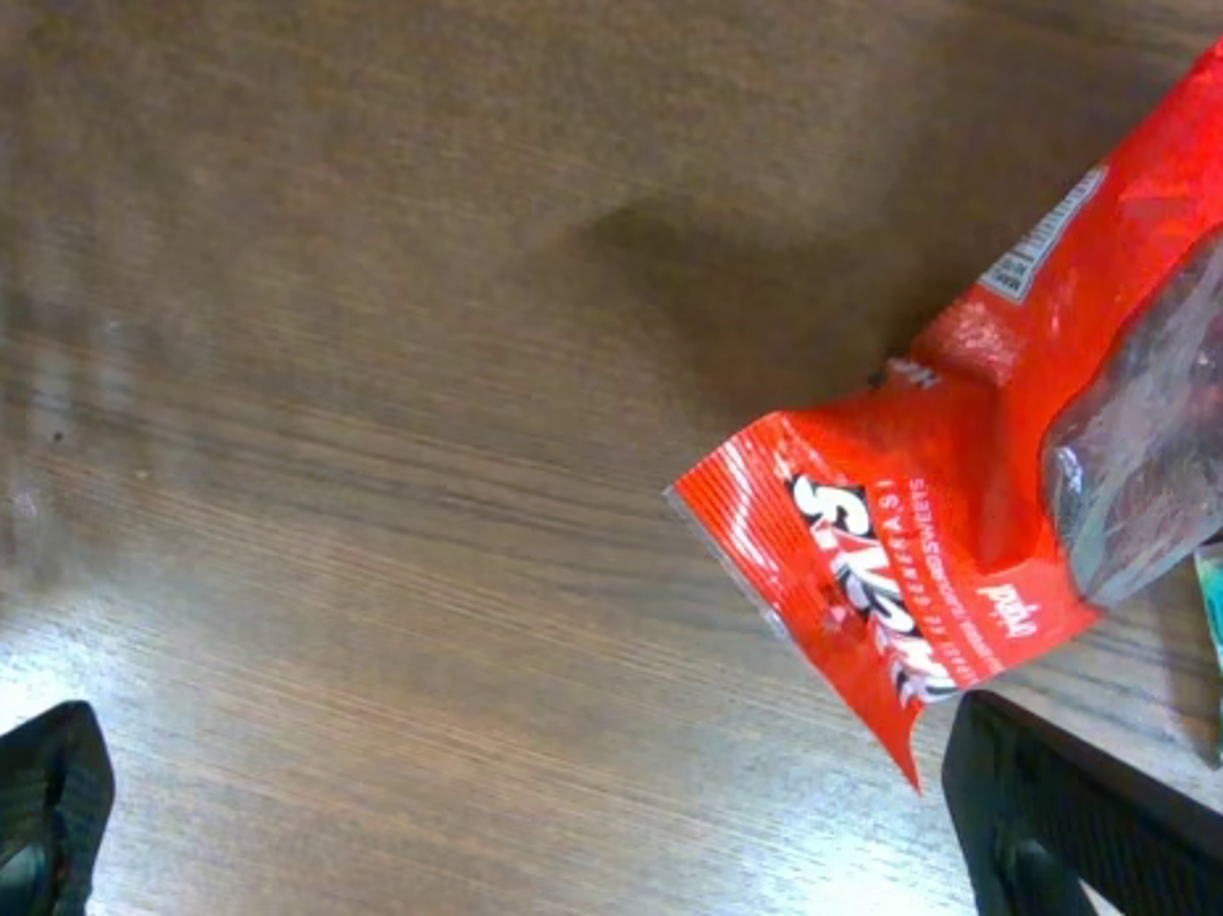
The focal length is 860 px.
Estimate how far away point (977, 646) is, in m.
0.196
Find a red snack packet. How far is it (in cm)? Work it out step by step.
Location: (937, 511)
Opposite edges: (988, 272), (1206, 536)
Span in the image = sqrt((1206 - 988)**2 + (536 - 272)**2) = 342 px
Real span ~ 7.5 cm
Depth = focal length * real span / span in the image = 860 * 7.5 / 342 = 18.9 cm
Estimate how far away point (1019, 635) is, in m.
0.193
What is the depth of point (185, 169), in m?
0.238
